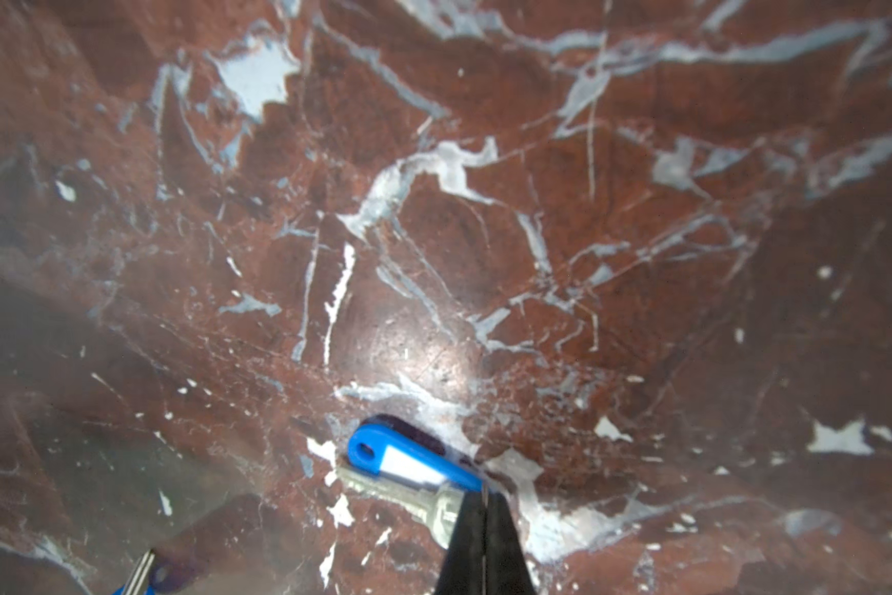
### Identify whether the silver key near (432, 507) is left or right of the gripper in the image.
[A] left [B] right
A

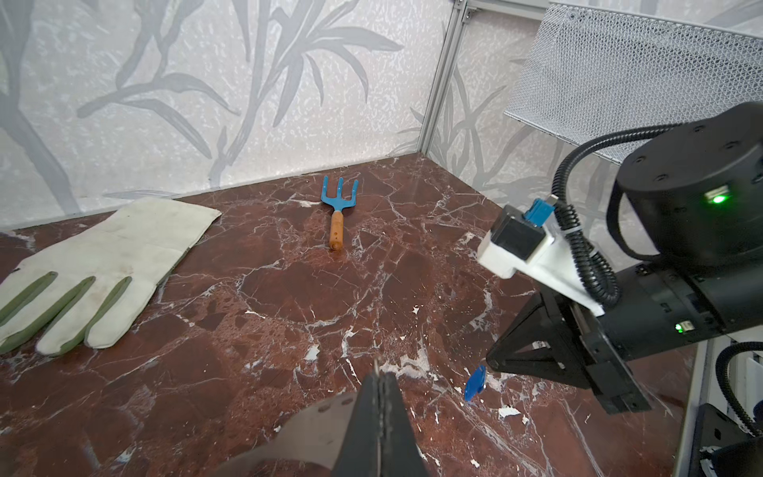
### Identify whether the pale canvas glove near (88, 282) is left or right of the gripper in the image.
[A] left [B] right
A

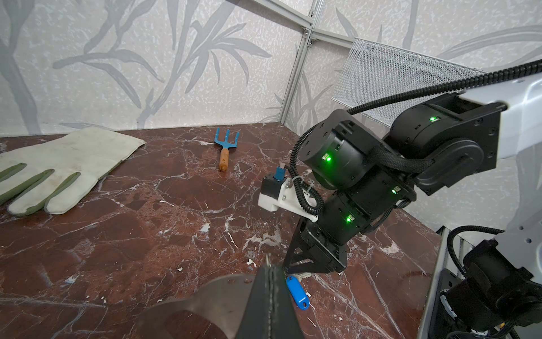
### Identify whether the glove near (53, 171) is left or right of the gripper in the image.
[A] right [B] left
B

